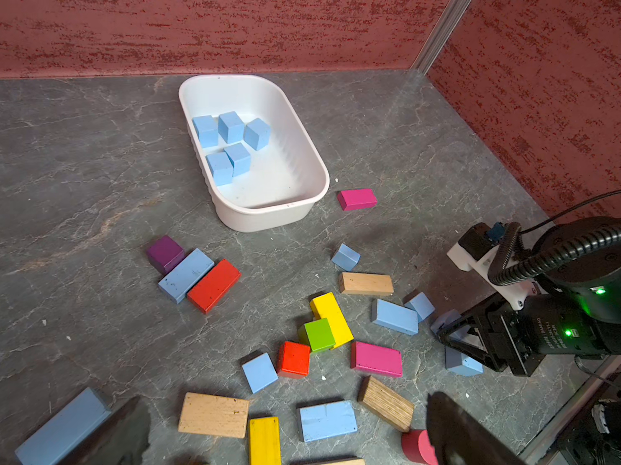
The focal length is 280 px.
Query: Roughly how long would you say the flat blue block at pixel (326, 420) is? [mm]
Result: About 59 mm, I think.
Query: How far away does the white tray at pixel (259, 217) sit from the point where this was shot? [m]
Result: 0.345 m or so.
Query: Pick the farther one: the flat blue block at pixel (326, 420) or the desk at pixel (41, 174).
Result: The desk.
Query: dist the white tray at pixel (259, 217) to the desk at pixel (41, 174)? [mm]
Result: 283 mm
